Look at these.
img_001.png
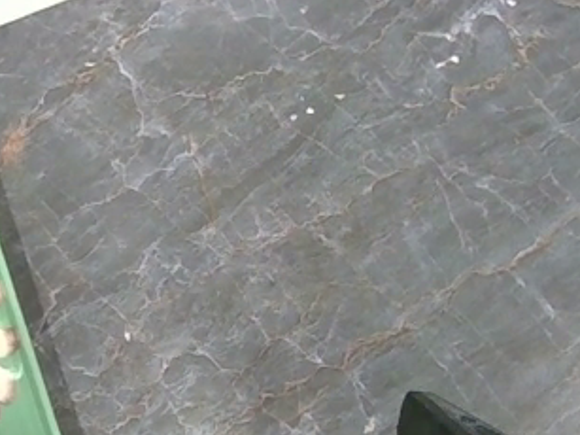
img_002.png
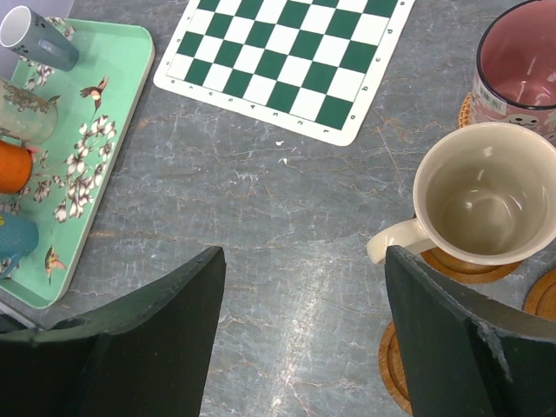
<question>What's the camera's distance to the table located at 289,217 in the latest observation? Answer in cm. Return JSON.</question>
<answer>{"estimate_cm": 44.1}</answer>
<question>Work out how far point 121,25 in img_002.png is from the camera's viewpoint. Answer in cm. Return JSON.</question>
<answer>{"estimate_cm": 61.0}</answer>
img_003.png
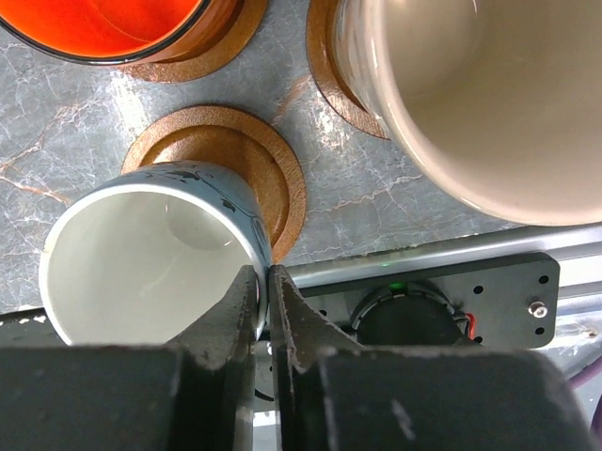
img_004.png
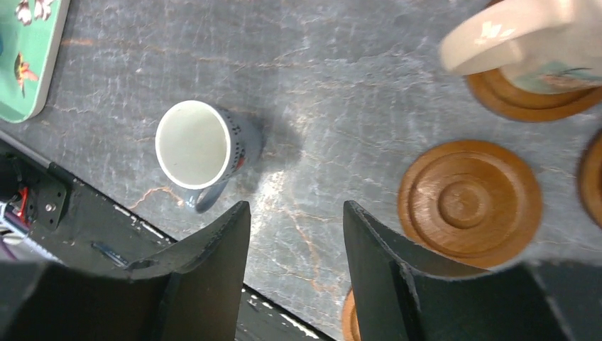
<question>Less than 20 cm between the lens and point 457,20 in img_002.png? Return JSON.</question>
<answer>{"estimate": false}</answer>
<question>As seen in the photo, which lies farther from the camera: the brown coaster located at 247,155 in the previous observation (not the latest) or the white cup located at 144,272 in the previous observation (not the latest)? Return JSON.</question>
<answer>{"estimate": "brown coaster"}</answer>
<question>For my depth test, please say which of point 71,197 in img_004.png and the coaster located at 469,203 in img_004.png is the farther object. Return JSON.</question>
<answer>{"estimate": "point 71,197 in img_004.png"}</answer>
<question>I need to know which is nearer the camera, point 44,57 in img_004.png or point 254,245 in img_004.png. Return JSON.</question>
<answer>{"estimate": "point 254,245 in img_004.png"}</answer>
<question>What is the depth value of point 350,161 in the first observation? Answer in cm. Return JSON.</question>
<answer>{"estimate_cm": 34.7}</answer>
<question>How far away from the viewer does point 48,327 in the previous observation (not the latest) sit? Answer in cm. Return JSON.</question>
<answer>{"estimate_cm": 27.4}</answer>
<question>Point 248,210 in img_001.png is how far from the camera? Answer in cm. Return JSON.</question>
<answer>{"estimate_cm": 34.7}</answer>
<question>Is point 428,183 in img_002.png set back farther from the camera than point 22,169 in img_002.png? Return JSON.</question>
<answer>{"estimate": false}</answer>
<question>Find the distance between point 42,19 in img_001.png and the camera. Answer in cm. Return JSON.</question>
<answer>{"estimate_cm": 37.9}</answer>
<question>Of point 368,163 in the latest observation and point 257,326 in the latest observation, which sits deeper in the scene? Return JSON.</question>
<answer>{"estimate": "point 257,326 in the latest observation"}</answer>
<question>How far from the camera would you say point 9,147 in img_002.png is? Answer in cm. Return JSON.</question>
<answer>{"estimate_cm": 62.4}</answer>
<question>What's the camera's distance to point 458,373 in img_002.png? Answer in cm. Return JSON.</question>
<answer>{"estimate_cm": 7.5}</answer>
